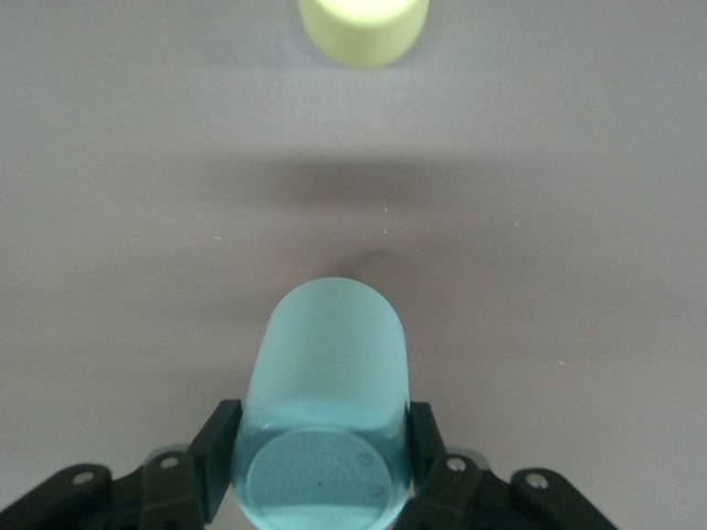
- Please identify which of the spot at pixel x=378, y=230 and the spot at pixel x=528, y=428 is nearest the camera.
- The spot at pixel x=378, y=230.
- camera-to-spot at pixel x=485, y=411 minus camera-to-spot at pixel x=183, y=127? Use metres.
- Around 0.071 meters, I think.
- What depth would a depth sensor at the camera report for the spot at pixel x=246, y=416? Use metres.
- Estimated at 0.135 meters.
- Estimate, in the real 3D scene, the distance from the spot at pixel x=485, y=411 to the spot at pixel x=378, y=230. Use metres.
- Close to 0.174 meters.
